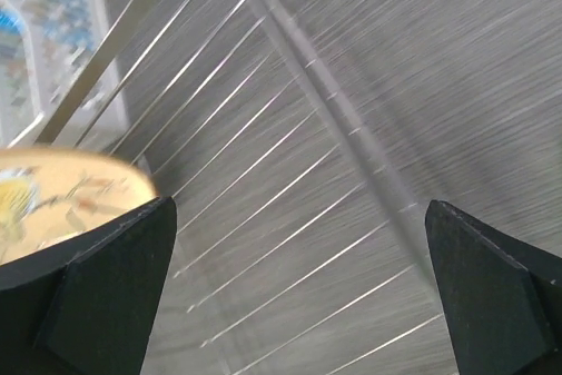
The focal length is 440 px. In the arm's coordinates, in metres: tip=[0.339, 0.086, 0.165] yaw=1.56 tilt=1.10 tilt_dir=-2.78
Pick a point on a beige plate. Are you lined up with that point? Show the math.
Beige plate: pixel (19, 201)
Where the gripper would land if lowered vertically: (441, 209)
Error right in the image ≈ -0.265 m
Error up in the image ≈ 0.002 m
Image right, in the arm's axes = (cos(yaw), sin(yaw)) = (cos(1.56), sin(1.56)) = (0.011, 1.000)
Image up, in the arm's axes = (-sin(yaw), cos(yaw)) = (-1.000, 0.011)
Move = error right · image right + error up · image up = -0.265 · (0.011, 1.000) + 0.002 · (-1.000, 0.011) = (-0.005, -0.265) m
Goal = tip + move = (0.339, 0.086) + (-0.005, -0.265) = (0.334, -0.179) m
Length of the move = √((-0.005)² + (-0.265)²) = 0.265 m
Lined up (within 0.02 m)? 0.265 ≥ 0.02, so no
